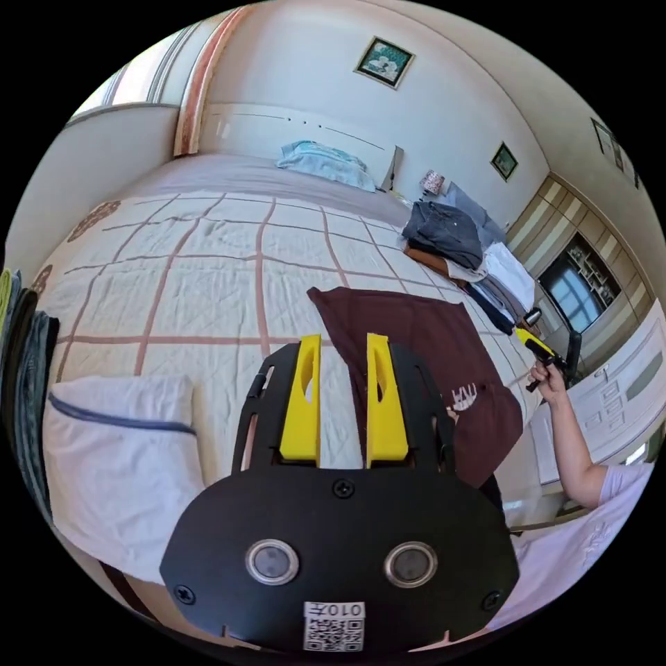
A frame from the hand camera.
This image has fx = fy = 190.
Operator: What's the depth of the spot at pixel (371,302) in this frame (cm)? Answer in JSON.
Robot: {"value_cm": 44}
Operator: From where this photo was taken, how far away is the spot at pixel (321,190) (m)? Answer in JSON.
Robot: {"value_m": 0.94}
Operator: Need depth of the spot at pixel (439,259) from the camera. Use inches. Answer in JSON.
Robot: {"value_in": 28}
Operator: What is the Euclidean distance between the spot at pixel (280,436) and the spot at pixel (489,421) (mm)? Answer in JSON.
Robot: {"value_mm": 521}
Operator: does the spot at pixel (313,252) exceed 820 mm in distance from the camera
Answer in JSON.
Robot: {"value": false}
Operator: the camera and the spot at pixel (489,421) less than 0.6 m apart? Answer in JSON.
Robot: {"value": true}
